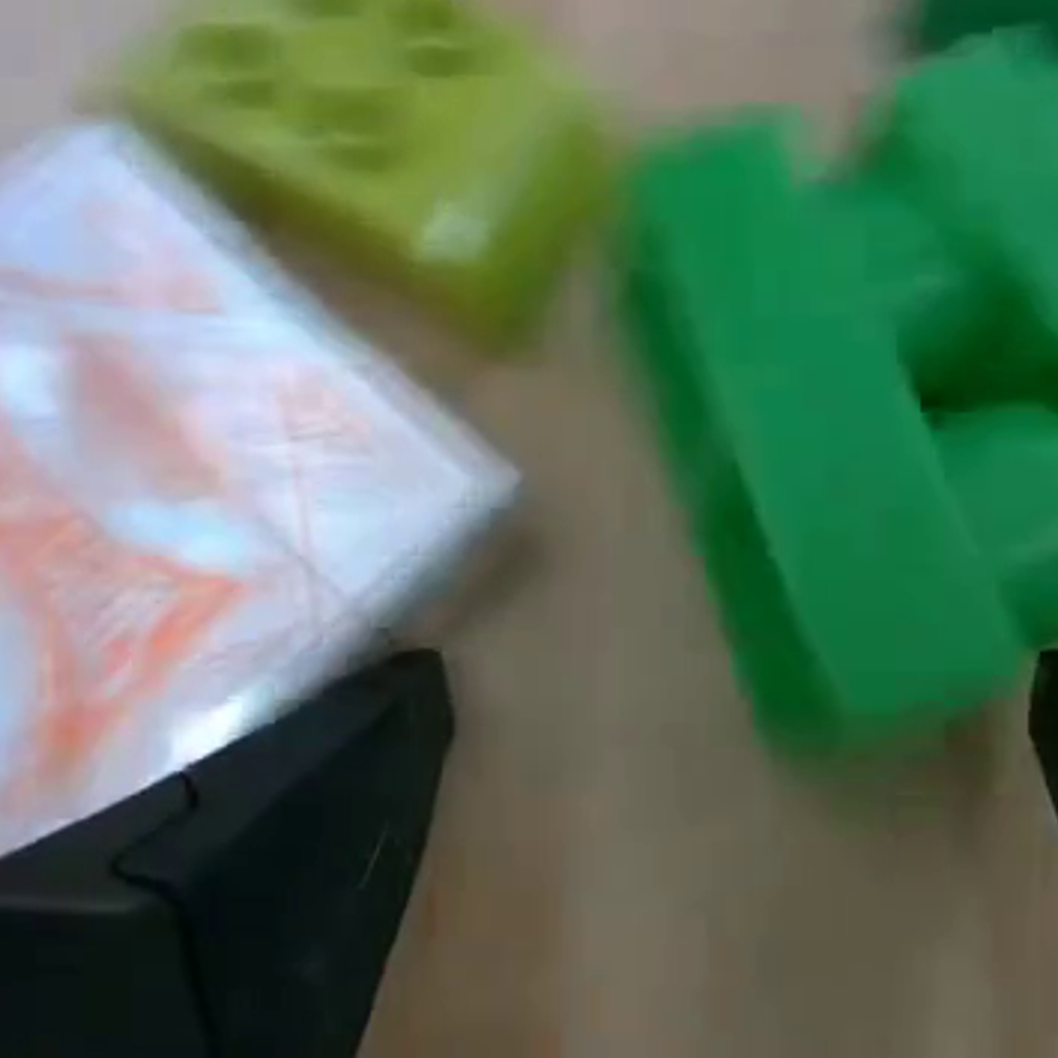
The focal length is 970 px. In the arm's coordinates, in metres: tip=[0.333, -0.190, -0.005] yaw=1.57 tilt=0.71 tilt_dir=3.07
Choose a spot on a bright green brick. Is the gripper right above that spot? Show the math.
Bright green brick: at (987, 491)
Going straight down, the gripper lands at: (753, 698)
Gap right in the image: about 0.018 m
Gap up in the image: about 0.013 m
Image right, in the arm's axes = (cos(yaw), sin(yaw)) = (cos(1.57), sin(1.57)) = (0.001, 1.000)
Image up, in the arm's axes = (-sin(yaw), cos(yaw)) = (-1.000, 0.001)
Move = gap right * image right + gap up * image up = 0.018 * (0.001, 1.000) + 0.013 * (-1.000, 0.001) = (-0.013, 0.018) m
Target = tip + move = (0.333, -0.190) + (-0.013, 0.018) = (0.320, -0.172) m
Distance to move = sqrt((-0.013)^2 + 0.018^2) = 0.022 m
Lined up (within 0.02 m)? 0.022 >= 0.02, so no
